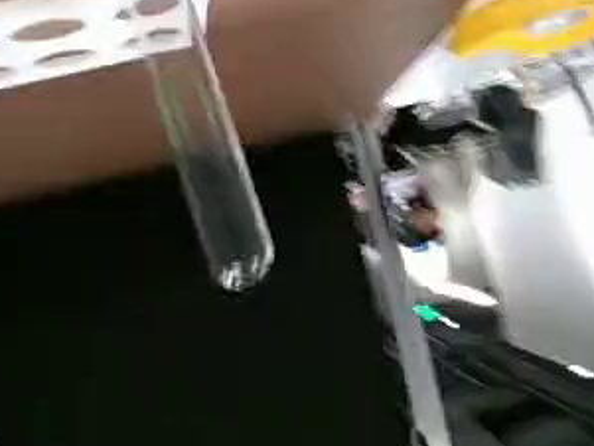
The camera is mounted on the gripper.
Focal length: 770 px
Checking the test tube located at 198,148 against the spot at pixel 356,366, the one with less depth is the test tube located at 198,148.
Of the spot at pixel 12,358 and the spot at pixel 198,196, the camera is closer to the spot at pixel 198,196.
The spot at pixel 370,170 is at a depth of 4.5 ft.
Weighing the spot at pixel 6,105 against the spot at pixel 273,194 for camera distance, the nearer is the spot at pixel 6,105.
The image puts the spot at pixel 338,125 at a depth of 4.3 ft.
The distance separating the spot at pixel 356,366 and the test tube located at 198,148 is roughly 4.0 ft.
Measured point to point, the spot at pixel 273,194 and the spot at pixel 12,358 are 1.8 ft apart.
